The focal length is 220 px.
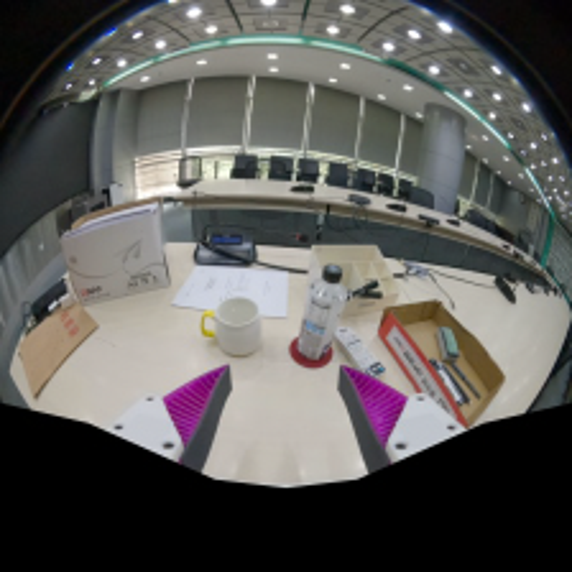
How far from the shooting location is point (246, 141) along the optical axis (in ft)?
13.381

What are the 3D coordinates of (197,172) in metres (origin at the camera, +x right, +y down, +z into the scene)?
(-1.889, -2.375, 4.009)

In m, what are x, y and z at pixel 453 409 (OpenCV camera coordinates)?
(0.301, 0.227, 0.263)

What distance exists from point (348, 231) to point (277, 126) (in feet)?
11.705

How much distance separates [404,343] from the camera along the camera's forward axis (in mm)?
414

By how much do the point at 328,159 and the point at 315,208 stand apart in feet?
12.538

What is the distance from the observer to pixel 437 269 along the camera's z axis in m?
0.869

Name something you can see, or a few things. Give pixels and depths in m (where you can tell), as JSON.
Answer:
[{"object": "clear water bottle", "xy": [320, 312]}, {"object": "white mug", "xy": [233, 325], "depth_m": 0.369}, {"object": "red coaster", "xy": [312, 363], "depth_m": 0.415}, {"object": "pale table", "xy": [256, 397], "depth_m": 0.346}, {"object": "open cardboard box", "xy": [435, 356], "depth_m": 0.441}, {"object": "white box", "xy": [118, 251], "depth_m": 0.439}]

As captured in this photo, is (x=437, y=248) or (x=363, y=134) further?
(x=363, y=134)

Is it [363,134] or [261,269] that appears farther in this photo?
[363,134]

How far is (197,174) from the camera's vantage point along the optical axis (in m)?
4.047

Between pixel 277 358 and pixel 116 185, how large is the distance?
4.335m

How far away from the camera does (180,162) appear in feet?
12.268

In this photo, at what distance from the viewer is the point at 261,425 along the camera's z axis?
0.302 m

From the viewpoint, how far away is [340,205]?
172.3 cm

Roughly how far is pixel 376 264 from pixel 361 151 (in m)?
5.374

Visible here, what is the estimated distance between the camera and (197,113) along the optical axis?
3.410m

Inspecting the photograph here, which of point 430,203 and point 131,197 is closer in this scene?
point 430,203
